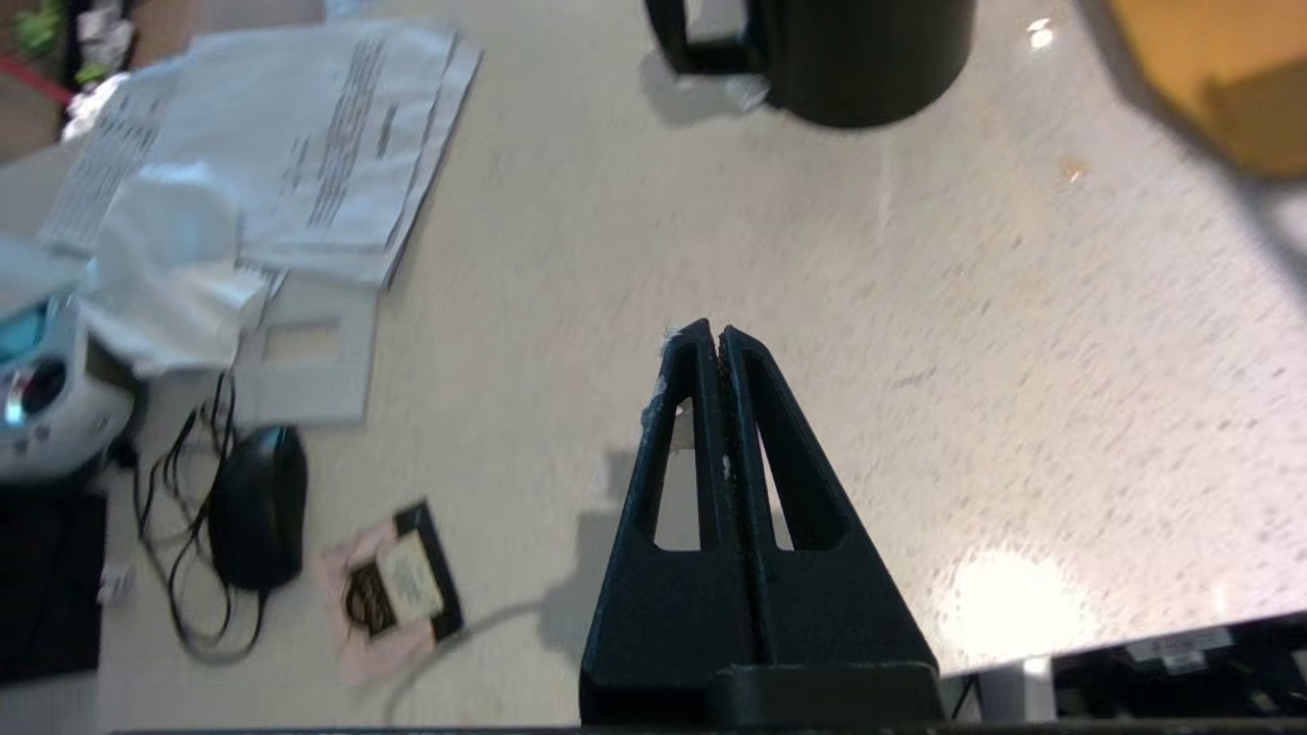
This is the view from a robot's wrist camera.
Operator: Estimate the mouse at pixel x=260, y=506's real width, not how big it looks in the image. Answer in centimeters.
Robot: 6.8
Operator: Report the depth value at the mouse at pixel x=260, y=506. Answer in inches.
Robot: 18.2
